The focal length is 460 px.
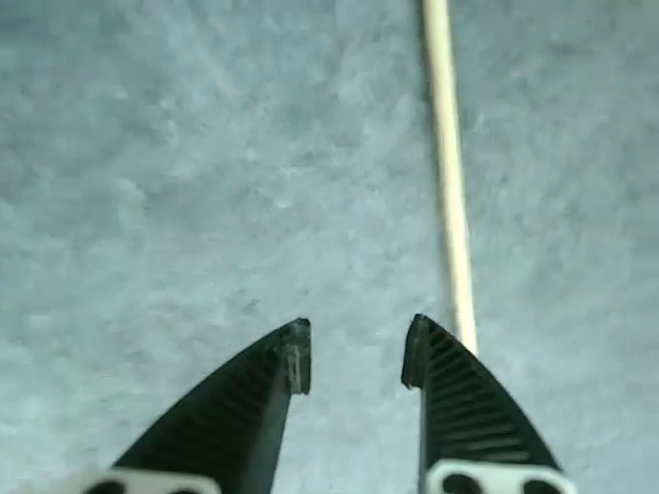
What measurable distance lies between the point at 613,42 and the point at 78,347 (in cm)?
22.9

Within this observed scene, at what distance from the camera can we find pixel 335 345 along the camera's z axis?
0.20 meters

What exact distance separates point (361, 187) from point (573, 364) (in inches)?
4.77

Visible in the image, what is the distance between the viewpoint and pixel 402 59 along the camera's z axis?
148mm

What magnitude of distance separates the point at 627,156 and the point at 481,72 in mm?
61

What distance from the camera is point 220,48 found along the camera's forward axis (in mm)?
148

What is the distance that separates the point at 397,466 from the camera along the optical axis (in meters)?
0.23

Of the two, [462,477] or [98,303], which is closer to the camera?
[462,477]

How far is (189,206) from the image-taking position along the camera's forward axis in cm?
17.0

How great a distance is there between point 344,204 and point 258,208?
3.1 cm

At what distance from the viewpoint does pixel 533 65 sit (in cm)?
14.9

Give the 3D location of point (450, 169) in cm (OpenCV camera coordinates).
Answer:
(3.9, -2.7, 16.0)

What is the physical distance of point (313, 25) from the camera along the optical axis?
0.475 feet

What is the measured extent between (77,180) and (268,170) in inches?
2.68

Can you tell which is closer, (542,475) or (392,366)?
(542,475)

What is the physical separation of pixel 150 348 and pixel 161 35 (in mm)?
123

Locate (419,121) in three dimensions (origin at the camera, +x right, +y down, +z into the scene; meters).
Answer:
(0.027, -0.042, 0.156)

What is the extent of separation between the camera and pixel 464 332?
19.2 cm

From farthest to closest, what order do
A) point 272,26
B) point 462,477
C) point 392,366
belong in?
1. point 392,366
2. point 272,26
3. point 462,477

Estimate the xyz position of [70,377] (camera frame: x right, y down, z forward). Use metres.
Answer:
(-0.118, 0.057, 0.204)

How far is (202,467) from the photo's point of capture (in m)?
0.08

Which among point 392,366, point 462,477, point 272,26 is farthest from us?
point 392,366
